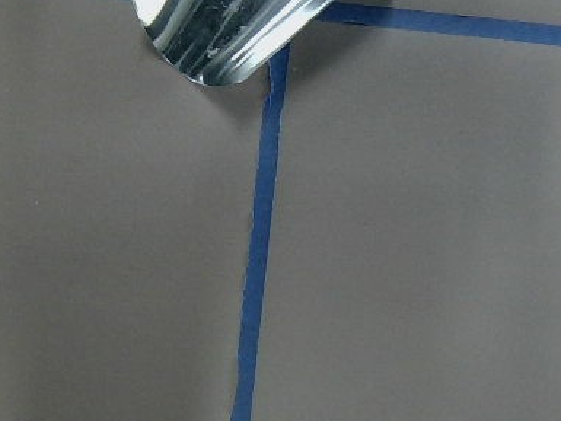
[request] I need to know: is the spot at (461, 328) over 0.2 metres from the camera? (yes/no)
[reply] Yes
